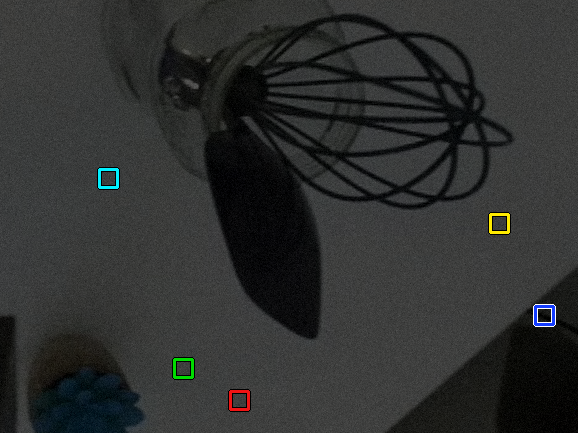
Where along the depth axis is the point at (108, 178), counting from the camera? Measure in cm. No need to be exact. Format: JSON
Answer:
{"result_cm": 51}
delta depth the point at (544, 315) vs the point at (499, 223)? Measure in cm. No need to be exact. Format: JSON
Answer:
{"result_cm": 53}
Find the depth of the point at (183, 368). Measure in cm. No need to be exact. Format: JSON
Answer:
{"result_cm": 58}
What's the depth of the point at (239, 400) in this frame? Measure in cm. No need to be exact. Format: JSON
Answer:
{"result_cm": 61}
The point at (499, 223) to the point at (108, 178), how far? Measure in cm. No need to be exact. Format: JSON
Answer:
{"result_cm": 26}
